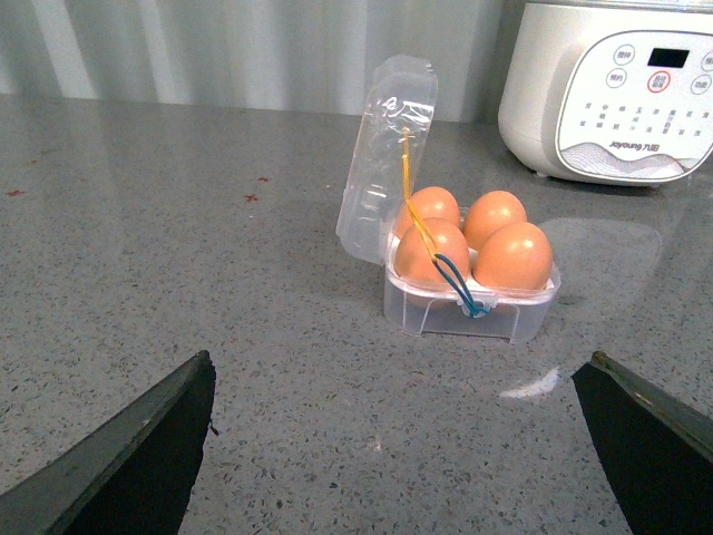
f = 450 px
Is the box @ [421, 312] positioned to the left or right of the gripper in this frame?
Looks like right.
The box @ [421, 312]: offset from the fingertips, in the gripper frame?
It's 0.028 m right, 0.071 m down and 0.124 m forward in the gripper's frame.
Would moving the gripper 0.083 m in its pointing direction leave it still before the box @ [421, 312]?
Yes
